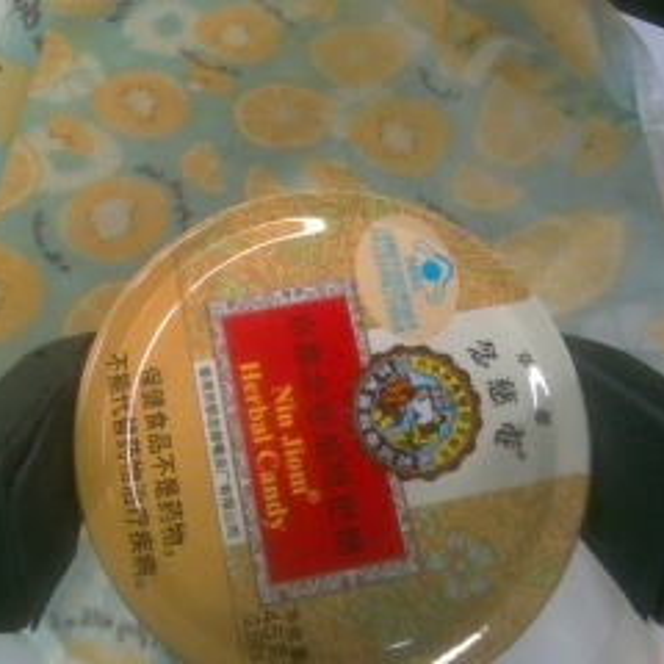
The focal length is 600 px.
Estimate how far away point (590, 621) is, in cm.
19.8
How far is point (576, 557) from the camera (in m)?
0.206
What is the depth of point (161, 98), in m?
0.294
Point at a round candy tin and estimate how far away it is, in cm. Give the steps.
Position in the image: (336, 446)
Opposite edges: (78, 427), (585, 427)
Apparent span = 585 - 78 = 507 px
Actual span: about 6.2 cm
Distance = focal length * actual span / apparent span = 600 * 6.2 / 507 = 7.3 cm
